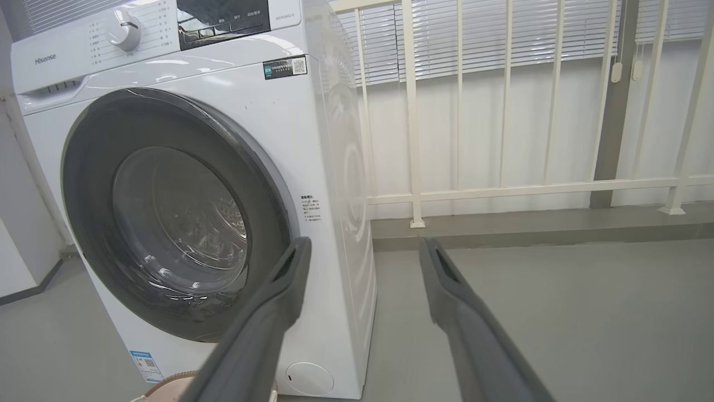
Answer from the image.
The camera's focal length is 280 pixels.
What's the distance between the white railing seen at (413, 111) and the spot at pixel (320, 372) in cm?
Approx. 94.9 cm.
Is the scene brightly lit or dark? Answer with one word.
Bright
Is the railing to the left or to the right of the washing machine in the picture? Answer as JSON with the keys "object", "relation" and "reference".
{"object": "railing", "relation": "to the right of", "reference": "washing machine"}
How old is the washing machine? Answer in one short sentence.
The photo can't show how old the washing machine is.
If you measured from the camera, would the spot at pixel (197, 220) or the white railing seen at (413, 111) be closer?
The spot at pixel (197, 220).
